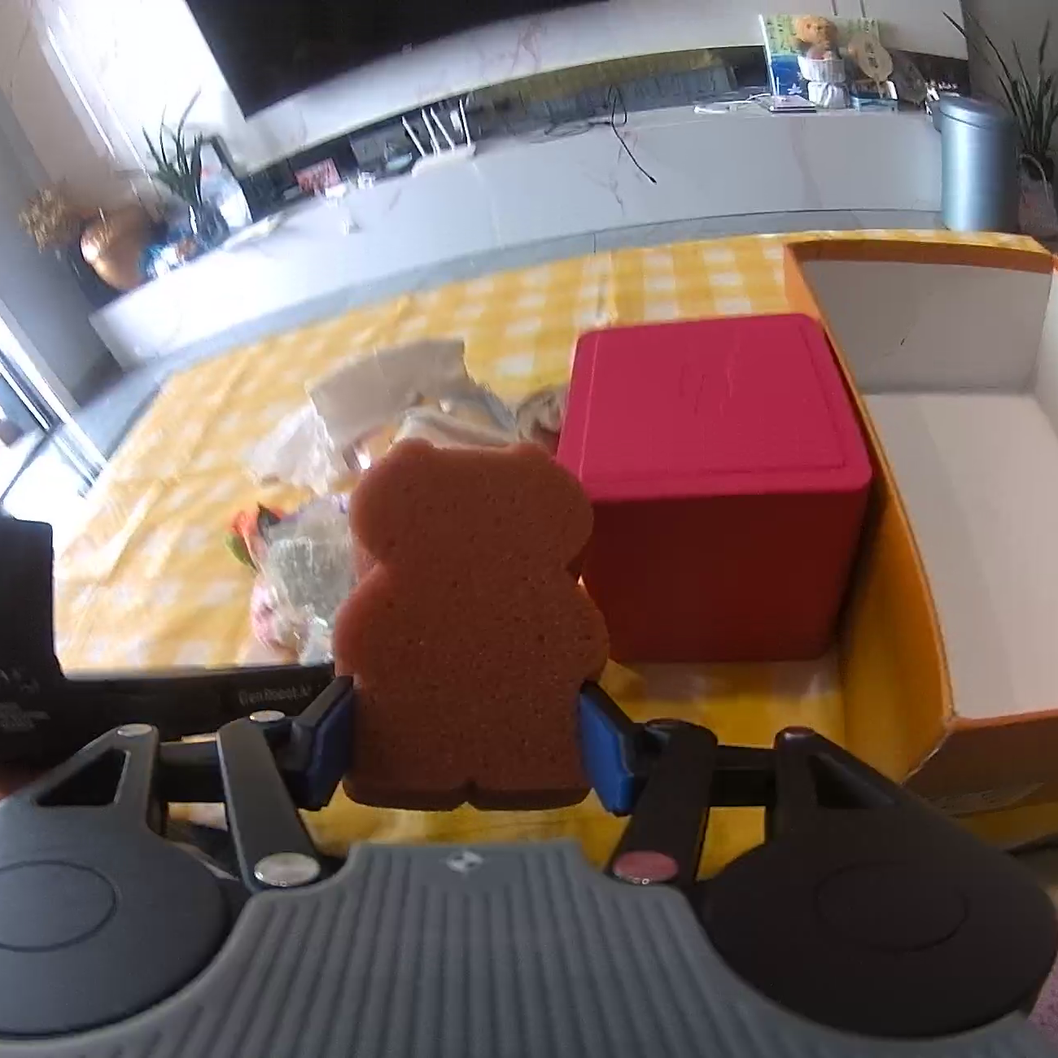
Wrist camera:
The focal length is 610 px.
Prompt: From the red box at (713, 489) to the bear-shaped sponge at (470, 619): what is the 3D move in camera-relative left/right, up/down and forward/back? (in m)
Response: left 0.081, down 0.035, back 0.063

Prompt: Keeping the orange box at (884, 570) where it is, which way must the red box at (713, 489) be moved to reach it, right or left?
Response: right

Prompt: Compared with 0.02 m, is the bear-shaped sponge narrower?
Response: No

